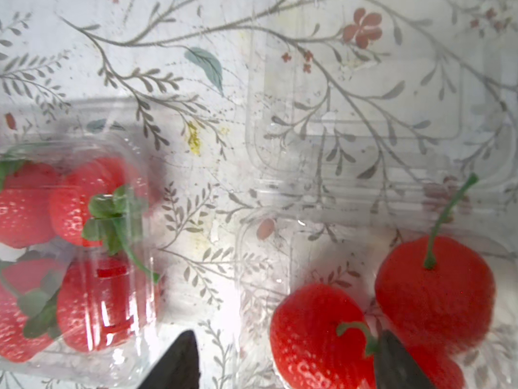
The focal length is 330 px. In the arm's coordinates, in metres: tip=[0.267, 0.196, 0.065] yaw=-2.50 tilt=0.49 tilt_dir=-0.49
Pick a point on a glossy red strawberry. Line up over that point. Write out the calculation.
Glossy red strawberry: pixel (321, 362)
Going straight down, the gripper lands at: (307, 308)
Offset right in the image ≈ 0.006 m
Offset up in the image ≈ -0.016 m
Image right, in the arm's axes = (cos(yaw), sin(yaw)) = (cos(-2.50), sin(-2.50)) = (-0.801, -0.598)
Image up, in the arm's axes = (-sin(yaw), cos(yaw)) = (0.598, -0.801)
Move = offset right × image right + offset up × image up = 0.006 × (-0.801, -0.598) + (-0.016) × (0.598, -0.801) = (-0.014, 0.009) m
Goal = tip + move = (0.267, 0.196) + (-0.014, 0.009) = (0.253, 0.205) m
Length of the move = √((-0.014)² + 0.009²) = 0.017 m
Lined up before moving (within 0.02 m)? 0.017 < 0.02, so yes
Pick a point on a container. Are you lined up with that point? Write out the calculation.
Container: pixel (53, 202)
Going straight down, the gripper lands at: (307, 308)
Offset right in the image ≈ -0.106 m
Offset up in the image ≈ 0.034 m
Image right, in the arm's axes = (cos(yaw), sin(yaw)) = (cos(-2.50), sin(-2.50)) = (-0.801, -0.598)
Image up, in the arm's axes = (-sin(yaw), cos(yaw)) = (0.598, -0.801)
Move = offset right × image right + offset up × image up = -0.106 × (-0.801, -0.598) + 0.034 × (0.598, -0.801) = (0.105, 0.036) m
Goal = tip + move = (0.267, 0.196) + (0.105, 0.036) = (0.372, 0.232) m
Length of the move = √(0.105² + 0.036²) = 0.111 m
Lined up (within 0.02 m)? 0.111 ≥ 0.02, so no
